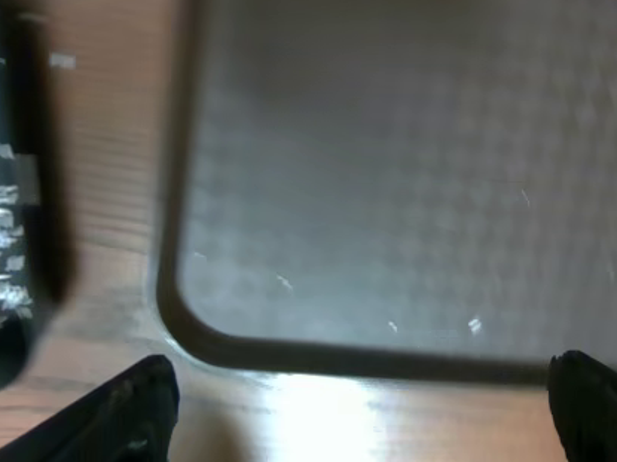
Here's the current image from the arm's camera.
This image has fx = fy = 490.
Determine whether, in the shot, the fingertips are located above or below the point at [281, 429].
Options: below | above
above

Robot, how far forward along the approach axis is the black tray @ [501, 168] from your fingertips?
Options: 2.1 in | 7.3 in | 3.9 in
7.3 in

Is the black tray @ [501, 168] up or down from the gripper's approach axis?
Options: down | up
down

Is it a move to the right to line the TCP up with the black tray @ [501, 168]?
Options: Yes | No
Yes

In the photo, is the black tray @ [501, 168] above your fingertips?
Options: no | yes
yes

